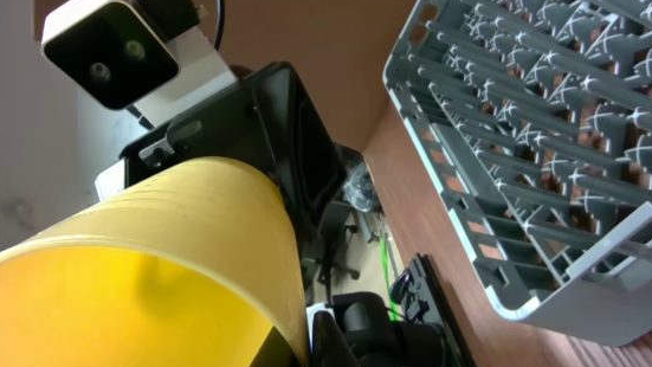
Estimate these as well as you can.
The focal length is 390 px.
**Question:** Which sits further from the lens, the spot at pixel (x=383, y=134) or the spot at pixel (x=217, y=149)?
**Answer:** The spot at pixel (x=383, y=134).

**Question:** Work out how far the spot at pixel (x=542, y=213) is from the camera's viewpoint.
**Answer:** 40.1 cm.

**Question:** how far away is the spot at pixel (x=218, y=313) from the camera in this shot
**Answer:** 12.9 cm.

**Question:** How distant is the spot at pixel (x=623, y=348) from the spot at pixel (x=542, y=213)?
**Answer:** 13.2 cm.

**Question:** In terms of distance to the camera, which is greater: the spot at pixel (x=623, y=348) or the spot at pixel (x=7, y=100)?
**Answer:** The spot at pixel (x=7, y=100).

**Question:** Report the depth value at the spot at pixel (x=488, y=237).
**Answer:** 38.4 cm.

